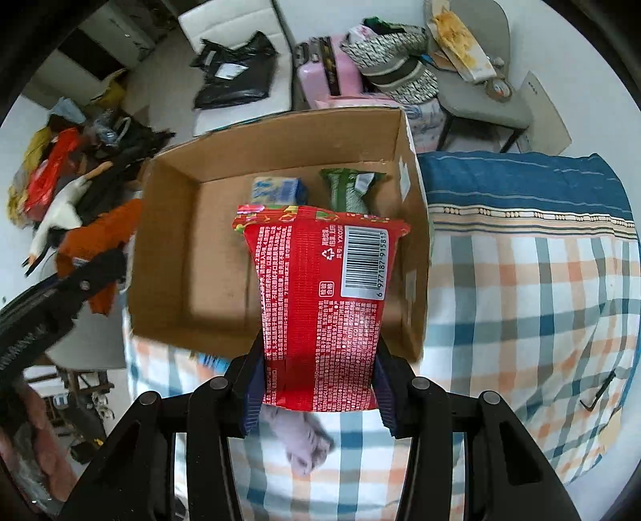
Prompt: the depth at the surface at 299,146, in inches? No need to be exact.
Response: Roughly 11 in

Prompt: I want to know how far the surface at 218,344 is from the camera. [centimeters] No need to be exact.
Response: Roughly 26 cm

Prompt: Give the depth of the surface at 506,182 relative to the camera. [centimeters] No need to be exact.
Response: Roughly 27 cm

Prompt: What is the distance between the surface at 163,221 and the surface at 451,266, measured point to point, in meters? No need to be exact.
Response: Roughly 0.40 m

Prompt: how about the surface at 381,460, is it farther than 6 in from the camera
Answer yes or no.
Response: Yes

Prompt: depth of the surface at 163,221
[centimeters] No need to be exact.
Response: Roughly 31 cm

